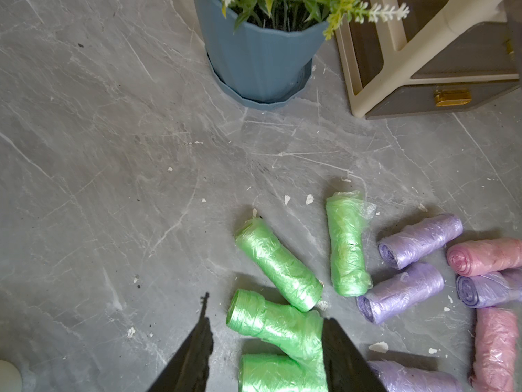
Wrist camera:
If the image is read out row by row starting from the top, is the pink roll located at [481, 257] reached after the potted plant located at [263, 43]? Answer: yes
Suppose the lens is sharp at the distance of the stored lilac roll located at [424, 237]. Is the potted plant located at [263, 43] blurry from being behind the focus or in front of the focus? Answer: in front of the focus
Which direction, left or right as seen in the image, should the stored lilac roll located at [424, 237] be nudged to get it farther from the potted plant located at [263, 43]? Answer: right
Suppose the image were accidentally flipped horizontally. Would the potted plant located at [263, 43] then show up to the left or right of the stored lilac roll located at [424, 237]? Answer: right
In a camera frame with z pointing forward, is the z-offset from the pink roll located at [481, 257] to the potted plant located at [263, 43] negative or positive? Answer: negative
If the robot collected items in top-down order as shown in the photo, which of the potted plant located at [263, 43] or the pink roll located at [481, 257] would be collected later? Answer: the pink roll
